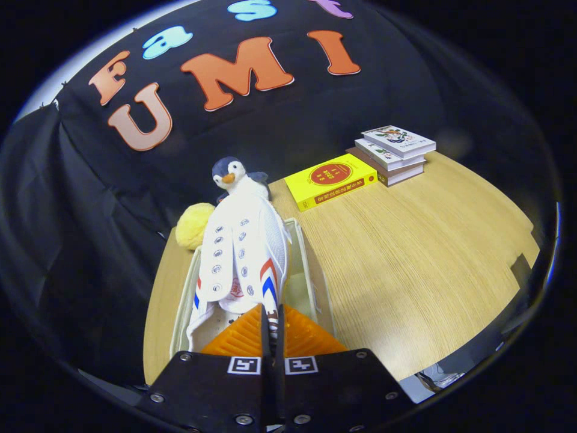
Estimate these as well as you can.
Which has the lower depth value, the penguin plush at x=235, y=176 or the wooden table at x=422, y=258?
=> the wooden table
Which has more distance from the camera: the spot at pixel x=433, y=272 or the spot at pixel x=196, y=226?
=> The spot at pixel x=196, y=226 sits farther back.
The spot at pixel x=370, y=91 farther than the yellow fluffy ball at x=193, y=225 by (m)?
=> That's about 0.089 meters.
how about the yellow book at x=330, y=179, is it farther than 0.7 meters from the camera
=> no
